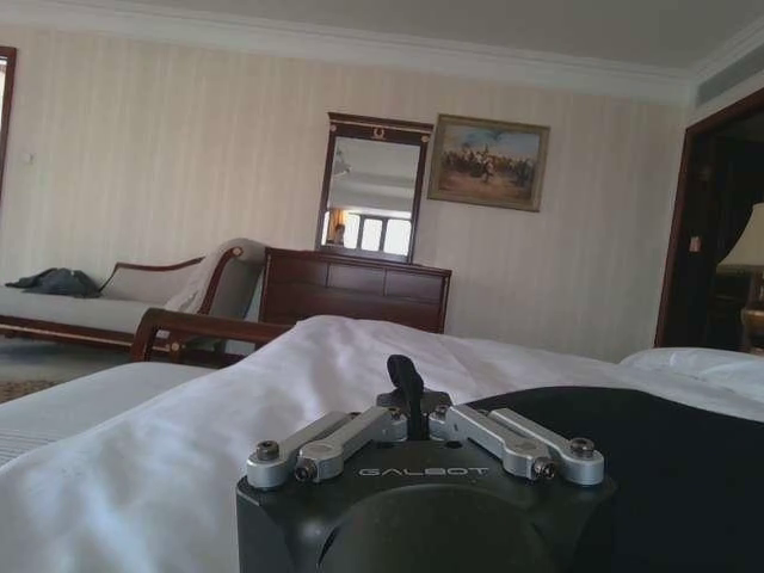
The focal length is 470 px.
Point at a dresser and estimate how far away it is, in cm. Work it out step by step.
Location: (306, 283)
Endpoints: (264, 285), (447, 298)
Size in the image = sqrt((447 - 264)**2 + (298 - 285)**2) = 183 px
Actual size ~ 114.8 cm
Depth = focal length * actual size / size in the image = 470 * 114.8 / 183 = 294.8 cm
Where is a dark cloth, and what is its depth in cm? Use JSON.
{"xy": [54, 281], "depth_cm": 306.9}
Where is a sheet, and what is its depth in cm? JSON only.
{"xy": [131, 496], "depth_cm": 26.6}
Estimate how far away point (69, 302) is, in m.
2.780
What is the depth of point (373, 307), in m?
2.938
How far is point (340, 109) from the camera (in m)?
3.392
